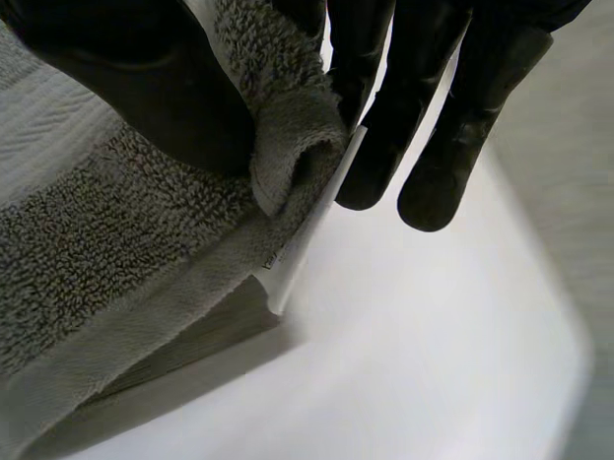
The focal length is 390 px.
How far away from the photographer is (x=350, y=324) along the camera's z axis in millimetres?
321

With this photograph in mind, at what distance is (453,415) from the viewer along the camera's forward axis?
14.07 inches

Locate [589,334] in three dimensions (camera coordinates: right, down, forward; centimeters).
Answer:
(43.4, 16.0, 59.2)

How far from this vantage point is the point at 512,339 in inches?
18.55

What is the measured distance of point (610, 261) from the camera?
0.55 m

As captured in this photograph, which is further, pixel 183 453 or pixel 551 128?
pixel 551 128

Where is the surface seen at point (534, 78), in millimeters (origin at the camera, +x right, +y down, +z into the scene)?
(321, -214, 543)

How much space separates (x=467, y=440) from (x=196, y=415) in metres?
0.27

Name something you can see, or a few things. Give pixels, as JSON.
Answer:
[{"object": "white tag", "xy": [308, 228]}]

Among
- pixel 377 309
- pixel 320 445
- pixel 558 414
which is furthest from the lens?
pixel 558 414

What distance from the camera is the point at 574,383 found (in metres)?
0.54

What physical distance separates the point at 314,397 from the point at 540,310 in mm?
423

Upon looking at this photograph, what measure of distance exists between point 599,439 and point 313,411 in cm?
62.7

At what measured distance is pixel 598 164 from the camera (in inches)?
20.58

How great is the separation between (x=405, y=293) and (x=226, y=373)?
0.20m

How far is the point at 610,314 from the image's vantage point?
0.57 m

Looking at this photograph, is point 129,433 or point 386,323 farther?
point 386,323

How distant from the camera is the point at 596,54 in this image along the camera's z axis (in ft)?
1.61
